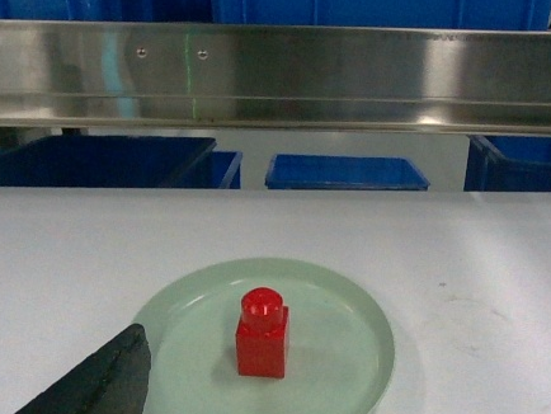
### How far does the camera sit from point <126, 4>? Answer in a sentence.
The distance between the lens and point <126, 4> is 0.518 metres.

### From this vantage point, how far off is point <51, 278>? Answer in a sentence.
The depth of point <51, 278> is 0.437 metres.

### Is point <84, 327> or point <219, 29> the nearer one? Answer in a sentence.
Between point <84, 327> and point <219, 29>, the one more in the foreground is point <84, 327>.

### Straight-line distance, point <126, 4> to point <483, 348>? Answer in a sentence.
Point <126, 4> and point <483, 348> are 0.453 metres apart.

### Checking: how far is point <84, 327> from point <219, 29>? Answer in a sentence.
distance from point <84, 327> to point <219, 29> is roughly 0.283 metres

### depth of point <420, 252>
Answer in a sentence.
From the lens, point <420, 252> is about 0.467 metres away.

